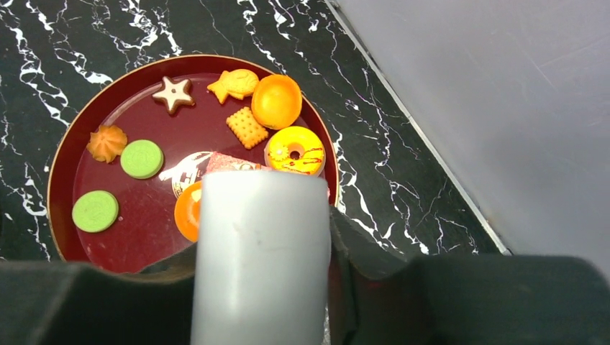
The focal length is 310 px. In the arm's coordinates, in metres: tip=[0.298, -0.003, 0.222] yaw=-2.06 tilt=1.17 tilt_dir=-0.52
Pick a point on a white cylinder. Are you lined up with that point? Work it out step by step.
White cylinder: at (263, 244)
Where the gripper would land if it went straight down: (289, 212)
Error right in the picture ≈ -0.009 m
Error up in the picture ≈ -0.019 m
Picture right, in the arm's axes = (cos(yaw), sin(yaw)) = (cos(-2.06), sin(-2.06)) = (-0.470, -0.883)
Picture up, in the arm's axes = (-sin(yaw), cos(yaw)) = (0.883, -0.470)
Move = error right × picture right + error up × picture up = -0.009 × (-0.470, -0.883) + (-0.019) × (0.883, -0.470) = (-0.013, 0.017) m
Goal = tip + move = (0.298, -0.003) + (-0.013, 0.017) = (0.285, 0.014) m
Length of the move = √((-0.013)² + 0.017²) = 0.021 m
Lined up (within 0.02 m)? 0.021 ≥ 0.02, so no
